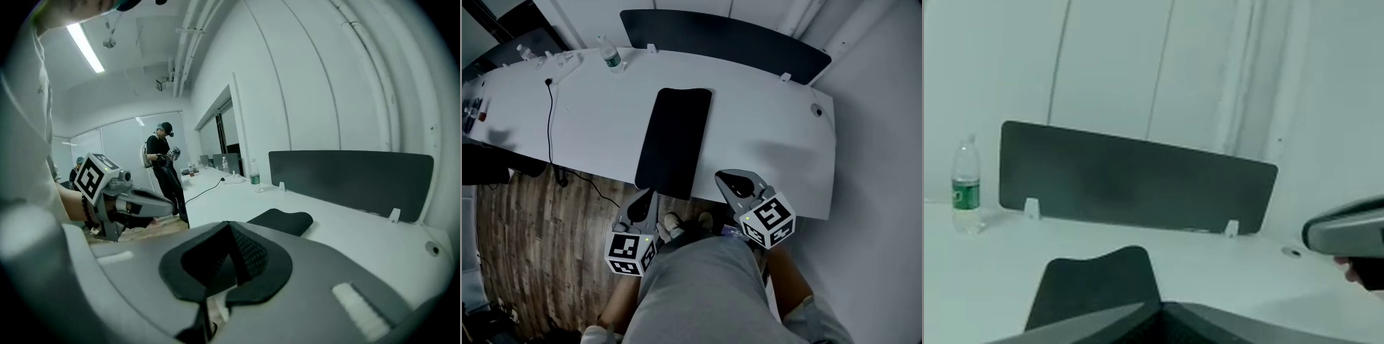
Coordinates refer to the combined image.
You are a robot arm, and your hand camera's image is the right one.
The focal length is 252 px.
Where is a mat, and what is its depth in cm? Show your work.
Pixel: (1092, 279)
Opposite edges: (1034, 296), (1151, 269)
Size in the image = √((1151 - 1034)² + (296 - 269)²) = 120 px
Real size ≈ 21.0 cm
Depth = focal length · real size / size in the image = 252 · 21.0 / 120 = 44.1 cm
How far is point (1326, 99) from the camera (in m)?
0.805
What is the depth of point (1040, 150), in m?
0.598
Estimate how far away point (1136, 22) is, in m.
0.671
